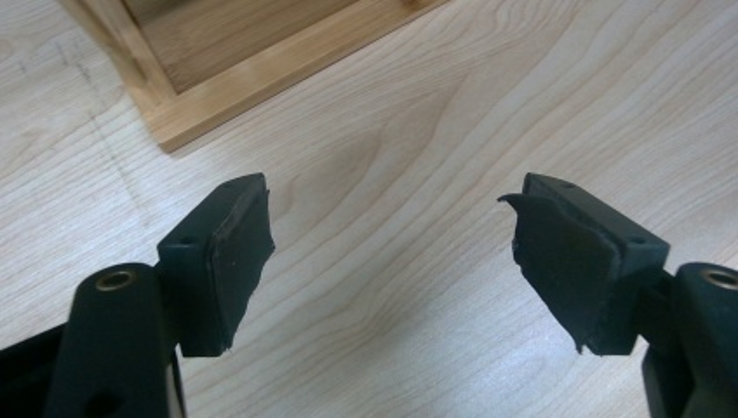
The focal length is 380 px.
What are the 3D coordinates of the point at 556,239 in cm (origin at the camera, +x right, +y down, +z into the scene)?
(4.5, 0.7, 9.1)

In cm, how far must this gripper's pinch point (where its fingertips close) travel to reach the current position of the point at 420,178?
8.4

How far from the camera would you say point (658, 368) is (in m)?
0.07

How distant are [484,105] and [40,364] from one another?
0.650 ft

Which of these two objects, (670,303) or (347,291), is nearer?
(670,303)

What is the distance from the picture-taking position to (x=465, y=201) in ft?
0.61

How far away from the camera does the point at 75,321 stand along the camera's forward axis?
0.06 m

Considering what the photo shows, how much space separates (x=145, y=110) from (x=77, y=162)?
0.143 feet

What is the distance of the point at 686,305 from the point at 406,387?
121 millimetres

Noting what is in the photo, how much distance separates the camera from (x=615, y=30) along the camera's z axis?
0.22 meters

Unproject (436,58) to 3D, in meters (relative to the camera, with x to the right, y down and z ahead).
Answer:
(0.037, -0.084, 0.209)

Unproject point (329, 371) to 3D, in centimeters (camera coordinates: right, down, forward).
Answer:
(-1.7, 7.0, 16.2)

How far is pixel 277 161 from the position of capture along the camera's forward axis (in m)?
0.19

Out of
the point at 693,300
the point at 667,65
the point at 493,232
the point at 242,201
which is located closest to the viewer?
the point at 693,300

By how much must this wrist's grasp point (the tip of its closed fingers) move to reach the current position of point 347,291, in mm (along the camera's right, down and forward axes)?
(-15, 42, 64)

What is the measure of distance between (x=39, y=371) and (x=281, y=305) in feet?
0.36

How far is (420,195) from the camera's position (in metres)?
0.19

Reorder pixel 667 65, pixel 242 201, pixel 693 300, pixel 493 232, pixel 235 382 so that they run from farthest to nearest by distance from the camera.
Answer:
pixel 667 65 > pixel 493 232 > pixel 235 382 > pixel 242 201 > pixel 693 300

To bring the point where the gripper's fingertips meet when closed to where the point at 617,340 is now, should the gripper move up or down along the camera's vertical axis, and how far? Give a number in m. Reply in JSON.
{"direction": "down", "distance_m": 0.032}

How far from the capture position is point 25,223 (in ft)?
0.58

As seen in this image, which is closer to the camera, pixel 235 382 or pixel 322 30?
pixel 235 382

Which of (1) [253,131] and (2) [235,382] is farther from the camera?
(1) [253,131]

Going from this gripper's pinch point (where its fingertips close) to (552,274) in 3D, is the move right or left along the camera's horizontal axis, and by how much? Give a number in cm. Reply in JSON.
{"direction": "right", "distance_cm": 4.1}

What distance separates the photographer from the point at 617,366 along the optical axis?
165mm

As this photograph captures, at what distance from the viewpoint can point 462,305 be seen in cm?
17.1

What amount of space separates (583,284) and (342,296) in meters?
0.11

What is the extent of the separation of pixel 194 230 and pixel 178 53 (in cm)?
16.4
